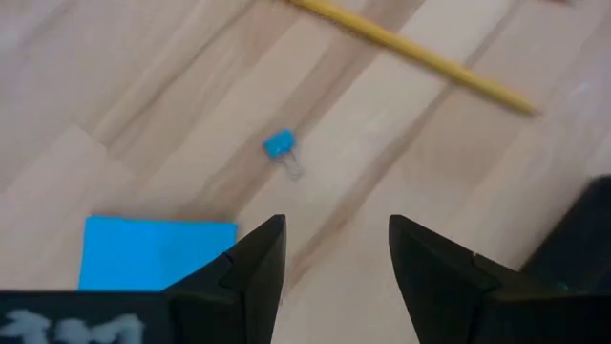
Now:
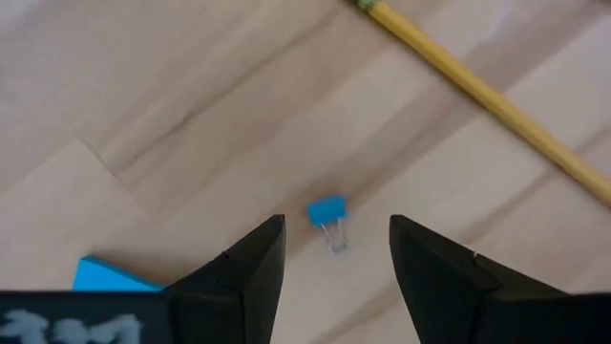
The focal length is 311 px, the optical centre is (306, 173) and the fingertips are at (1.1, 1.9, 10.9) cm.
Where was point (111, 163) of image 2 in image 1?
[101, 139]
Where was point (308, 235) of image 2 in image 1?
[270, 168]
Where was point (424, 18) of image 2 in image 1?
out of view
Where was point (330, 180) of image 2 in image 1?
[276, 120]
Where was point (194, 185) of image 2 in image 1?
[170, 145]
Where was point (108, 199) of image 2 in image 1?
[101, 169]
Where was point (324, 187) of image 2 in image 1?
[273, 127]
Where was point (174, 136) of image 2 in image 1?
[148, 109]
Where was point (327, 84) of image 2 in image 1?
[259, 51]
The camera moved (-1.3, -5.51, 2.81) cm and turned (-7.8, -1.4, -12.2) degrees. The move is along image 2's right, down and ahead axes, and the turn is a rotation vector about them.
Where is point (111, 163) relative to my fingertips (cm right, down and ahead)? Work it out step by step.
Match in image 1: (101, 139)
Lens distortion: small
Without the rotation = (101, 139) rotated by (7.8, 1.4, 12.2) degrees = (121, 53)
Shift in y = 53 - 163 = -110 px
Pixels from centre = 53 - 173 = -120 px
Depth = (focal length * move down - pixels from centre * move ahead) / shift = (311 * (-5.51) - (-120) * 2.81) / (-110) = (-1713.61 - (-337.2)) / (-110) = -1376.41 / (-110) = 12.5 cm
Right of the camera = (x - centre x) * depth / focal length = (111 - 306) * 12.5 / 311 = -7.8 cm
Down from the camera = (y - centre y) * depth / focal length = (163 - 173) * 12.5 / 311 = -0.4 cm
From the fingertips = (right, down, depth) - fingertips = (-7.8, -0.4, 12.5) - (1.1, 1.9, 10.9) = (-8.9, -2.3, 1.6) cm
Between the fingers? no
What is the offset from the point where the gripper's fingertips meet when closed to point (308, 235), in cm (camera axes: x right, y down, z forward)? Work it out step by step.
Match in image 1: (270, 168)
Lens distortion: small
Without the rotation = (270, 168) rotated by (7.8, 1.4, 12.2) degrees = (284, 119)
Shift in y = 119 - 235 = -116 px
Pixels from centre = 119 - 173 = -54 px
Depth = (focal length * move down - pixels from centre * move ahead) / shift = (311 * (-5.51) - (-54) * 2.81) / (-116) = (-1713.61 - (-151.74)) / (-116) = -1561.87 / (-116) = 13.5 cm
Right of the camera = (x - centre x) * depth / focal length = (308 - 306) * 13.5 / 311 = 0.1 cm
Down from the camera = (y - centre y) * depth / focal length = (235 - 173) * 13.5 / 311 = 2.7 cm
From the fingertips = (right, down, depth) - fingertips = (0.1, 2.7, 13.5) - (1.1, 1.9, 10.9) = (-1.0, 0.8, 2.6) cm
Between the fingers? no
